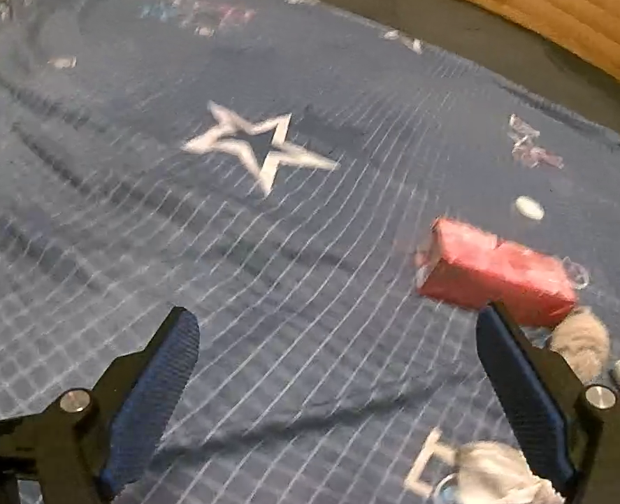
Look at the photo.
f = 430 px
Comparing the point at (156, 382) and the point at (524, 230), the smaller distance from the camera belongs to the point at (156, 382).
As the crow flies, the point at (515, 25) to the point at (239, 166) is 156.9 cm.
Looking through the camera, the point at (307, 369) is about 23.2 cm away.
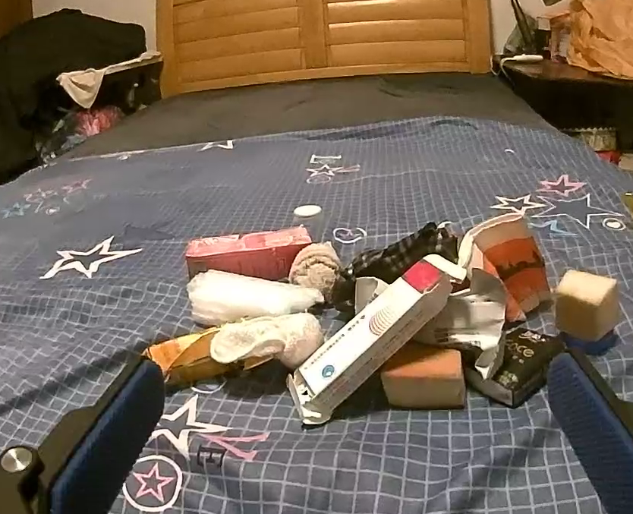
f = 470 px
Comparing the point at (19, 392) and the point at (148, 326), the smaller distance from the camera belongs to the point at (19, 392).
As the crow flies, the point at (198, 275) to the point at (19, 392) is 20.1 cm.
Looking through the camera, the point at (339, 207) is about 65.1 cm away.
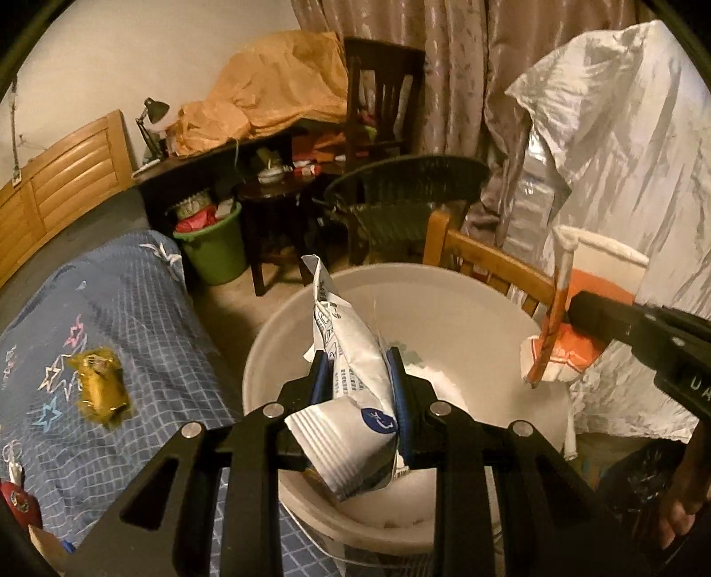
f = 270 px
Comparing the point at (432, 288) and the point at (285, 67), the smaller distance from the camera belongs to the point at (432, 288).
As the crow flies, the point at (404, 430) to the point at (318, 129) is 124.1 cm.
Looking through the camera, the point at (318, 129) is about 103.4 cm away.
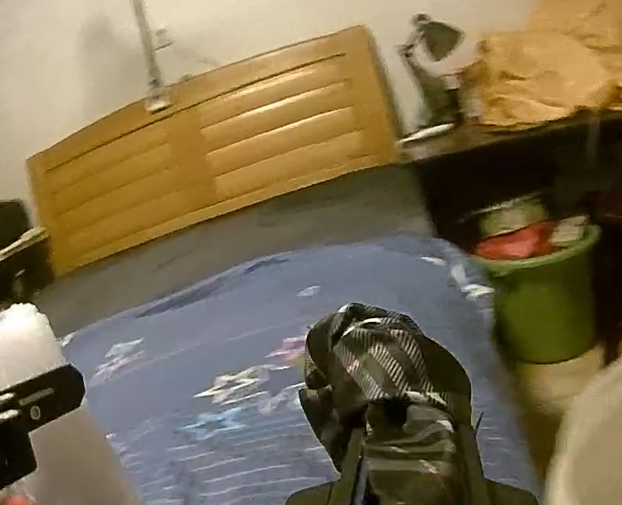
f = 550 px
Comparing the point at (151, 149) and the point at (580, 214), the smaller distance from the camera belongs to the point at (580, 214).
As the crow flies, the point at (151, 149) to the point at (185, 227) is 34.2 cm.
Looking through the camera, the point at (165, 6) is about 198.1 cm away.
